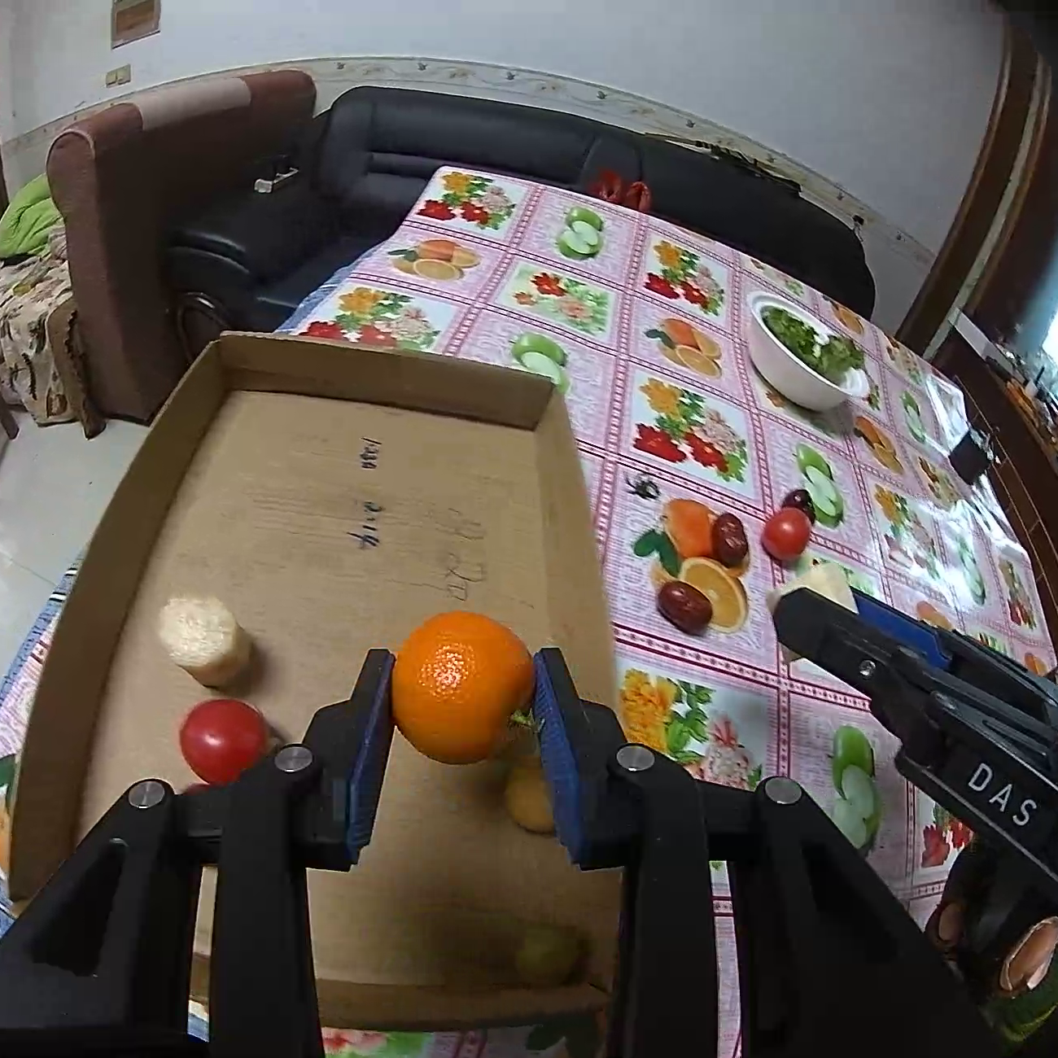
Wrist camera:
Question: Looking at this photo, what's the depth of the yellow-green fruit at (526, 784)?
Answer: Around 15.9 cm.

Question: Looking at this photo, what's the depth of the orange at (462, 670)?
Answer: Around 10.3 cm.

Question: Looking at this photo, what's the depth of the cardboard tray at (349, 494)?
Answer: Around 24.3 cm.

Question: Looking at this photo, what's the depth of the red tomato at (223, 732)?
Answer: Around 14.0 cm.

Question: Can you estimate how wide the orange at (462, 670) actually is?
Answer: I'd estimate 2.9 cm.

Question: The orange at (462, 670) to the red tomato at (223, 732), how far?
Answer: Roughly 9.3 cm.

